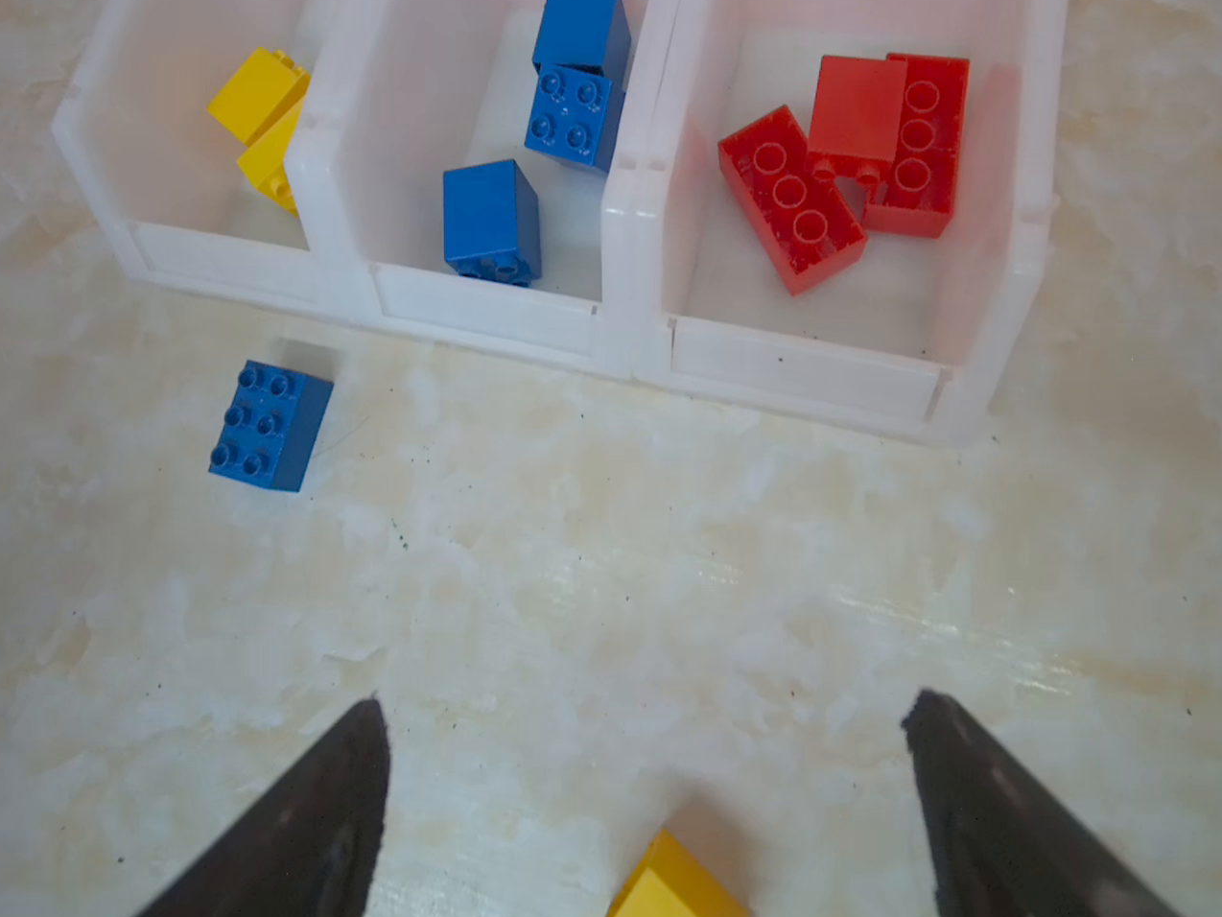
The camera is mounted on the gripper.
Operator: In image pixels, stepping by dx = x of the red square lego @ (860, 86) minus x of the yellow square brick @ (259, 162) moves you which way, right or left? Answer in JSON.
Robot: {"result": "right"}
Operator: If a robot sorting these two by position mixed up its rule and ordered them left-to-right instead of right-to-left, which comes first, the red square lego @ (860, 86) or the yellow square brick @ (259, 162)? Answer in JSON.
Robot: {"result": "the yellow square brick"}
